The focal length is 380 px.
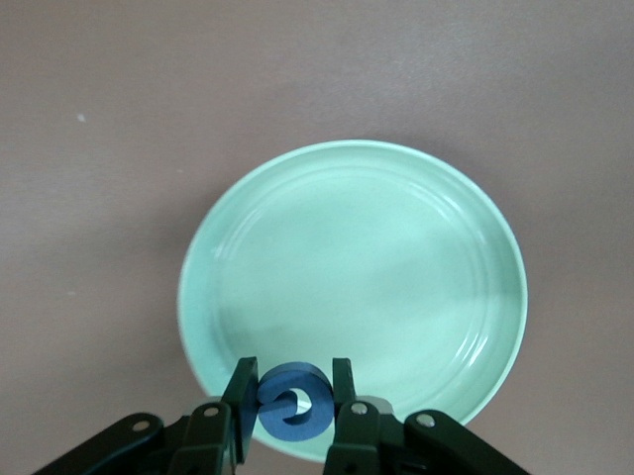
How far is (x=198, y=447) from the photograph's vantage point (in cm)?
9.4

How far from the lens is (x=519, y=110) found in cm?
21.8

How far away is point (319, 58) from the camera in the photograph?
21.3 cm

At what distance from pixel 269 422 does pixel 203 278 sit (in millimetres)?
103

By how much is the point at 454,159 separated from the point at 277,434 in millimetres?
173

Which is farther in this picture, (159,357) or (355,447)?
(159,357)

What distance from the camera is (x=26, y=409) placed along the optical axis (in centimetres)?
26.5

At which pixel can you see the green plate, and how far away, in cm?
(352, 287), 23.9 cm

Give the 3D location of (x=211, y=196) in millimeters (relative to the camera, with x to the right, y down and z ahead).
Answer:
(-65, -26, 231)

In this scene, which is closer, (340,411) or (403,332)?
(340,411)

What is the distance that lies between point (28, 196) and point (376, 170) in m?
0.212

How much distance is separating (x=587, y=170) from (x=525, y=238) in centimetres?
5.3

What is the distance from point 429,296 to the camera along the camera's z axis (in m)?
0.238

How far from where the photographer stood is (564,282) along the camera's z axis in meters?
0.240

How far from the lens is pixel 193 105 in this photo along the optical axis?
22.0 cm

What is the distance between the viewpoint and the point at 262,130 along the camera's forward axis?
222mm

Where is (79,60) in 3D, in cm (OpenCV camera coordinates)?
(-13.6, -10.1, 21.5)

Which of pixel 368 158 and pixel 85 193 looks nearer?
pixel 368 158
